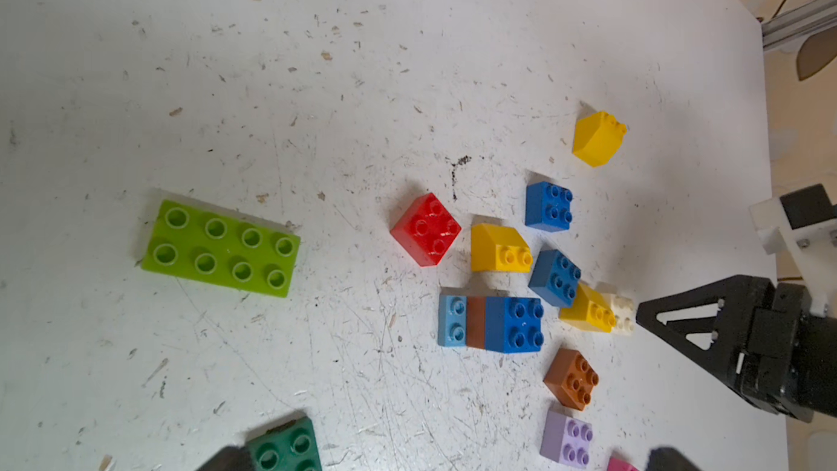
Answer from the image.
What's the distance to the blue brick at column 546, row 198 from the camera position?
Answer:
12 in.
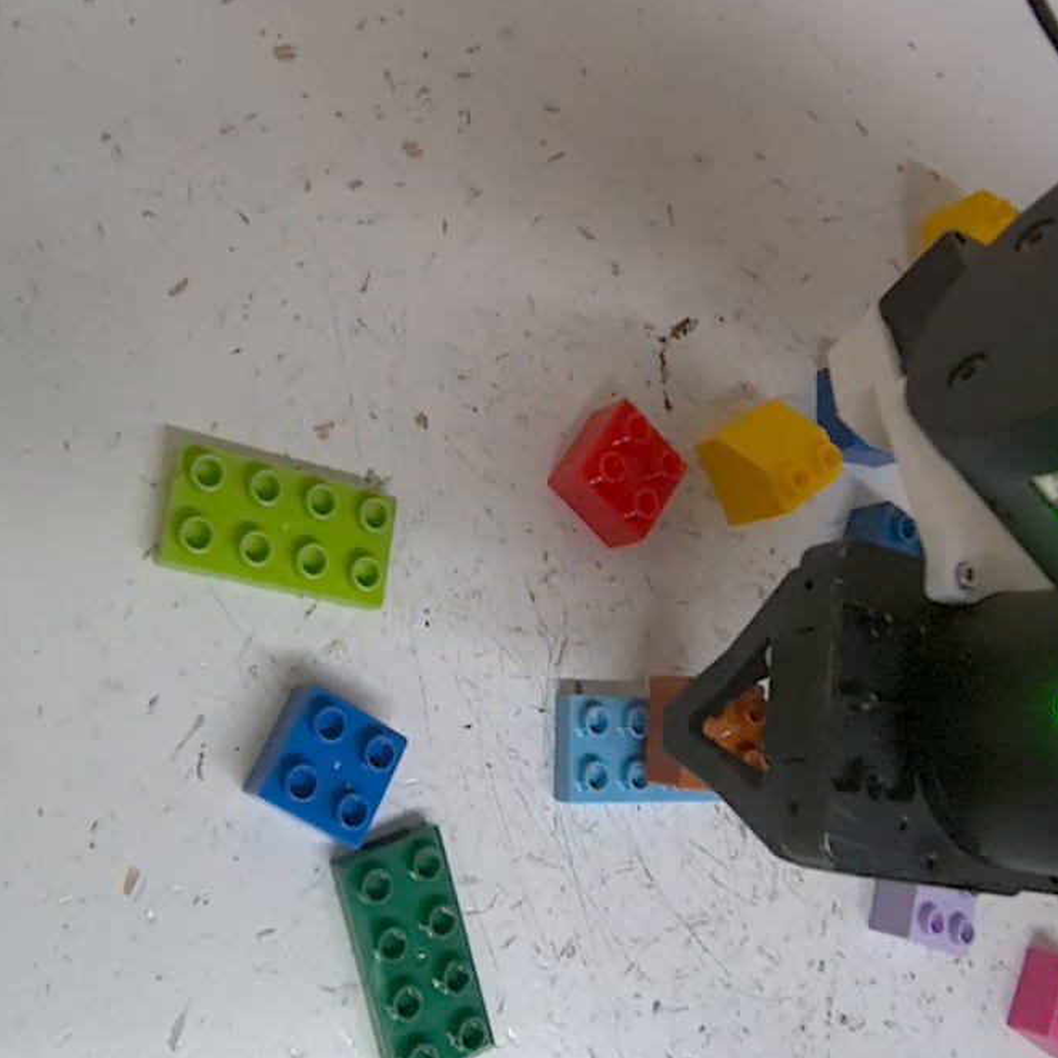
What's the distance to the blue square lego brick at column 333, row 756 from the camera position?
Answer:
11 in.
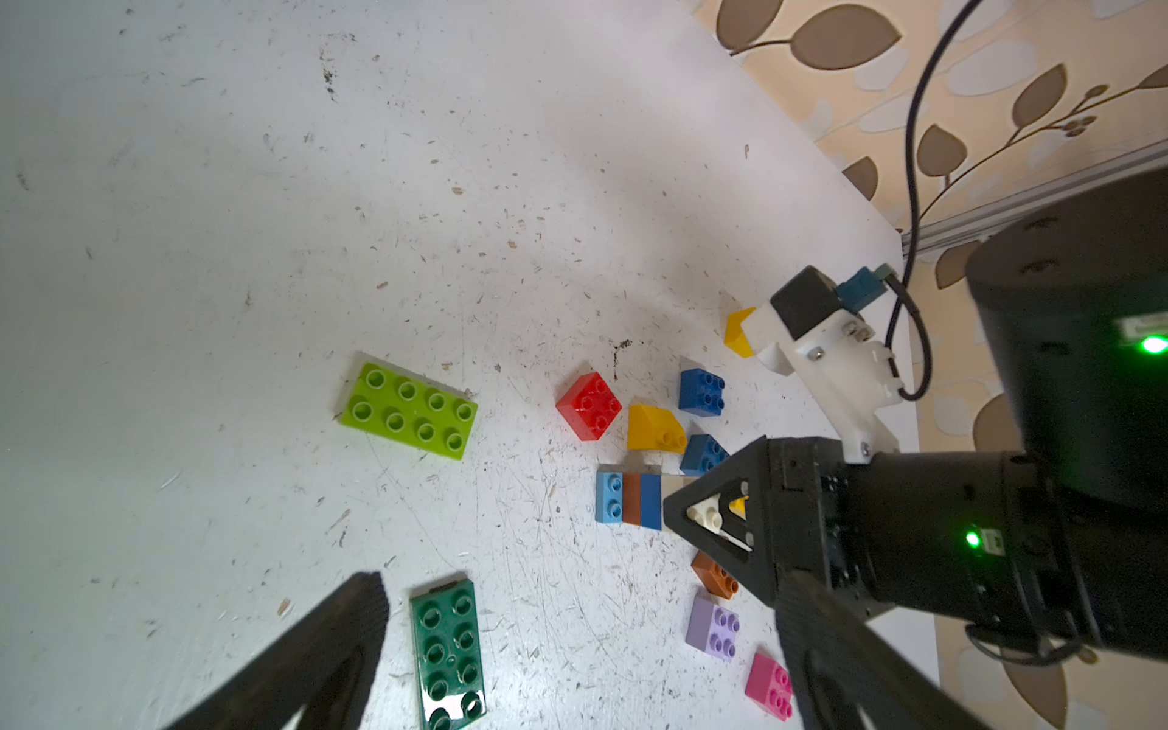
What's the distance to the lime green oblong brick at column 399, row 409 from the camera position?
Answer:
8 in.
